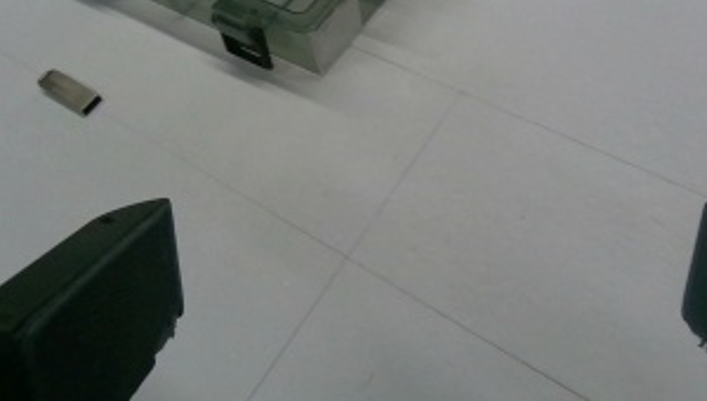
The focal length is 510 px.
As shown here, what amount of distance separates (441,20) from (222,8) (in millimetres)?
105

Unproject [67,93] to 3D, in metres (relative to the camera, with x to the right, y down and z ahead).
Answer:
(-0.144, -0.054, 0.264)

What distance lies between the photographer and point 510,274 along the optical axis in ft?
0.628

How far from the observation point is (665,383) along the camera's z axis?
167 mm

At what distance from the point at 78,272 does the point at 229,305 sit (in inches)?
5.54

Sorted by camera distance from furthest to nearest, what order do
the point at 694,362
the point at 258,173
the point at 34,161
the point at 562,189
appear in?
1. the point at 34,161
2. the point at 258,173
3. the point at 562,189
4. the point at 694,362

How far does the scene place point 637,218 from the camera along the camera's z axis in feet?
0.633

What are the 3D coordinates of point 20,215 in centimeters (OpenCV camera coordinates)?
(-15.0, 0.7, 23.9)

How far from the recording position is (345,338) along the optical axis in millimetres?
191

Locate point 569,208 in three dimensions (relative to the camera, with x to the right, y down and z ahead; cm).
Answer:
(8.6, 0.3, 19.9)

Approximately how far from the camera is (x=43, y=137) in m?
0.258

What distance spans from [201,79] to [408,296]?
0.498 ft

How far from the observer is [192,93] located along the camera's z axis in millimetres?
256

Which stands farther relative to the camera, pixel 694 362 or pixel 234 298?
pixel 234 298

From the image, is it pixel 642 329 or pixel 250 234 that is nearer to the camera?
pixel 642 329

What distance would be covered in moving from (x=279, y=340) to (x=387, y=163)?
85mm

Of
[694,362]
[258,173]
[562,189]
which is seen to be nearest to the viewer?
[694,362]

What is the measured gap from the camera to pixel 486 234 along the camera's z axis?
20.0 centimetres

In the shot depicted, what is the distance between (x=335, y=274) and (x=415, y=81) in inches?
3.89

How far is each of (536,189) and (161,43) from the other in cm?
20.5

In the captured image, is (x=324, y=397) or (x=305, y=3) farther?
(x=305, y=3)

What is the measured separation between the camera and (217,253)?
0.215 metres

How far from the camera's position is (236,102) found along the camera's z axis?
249 millimetres
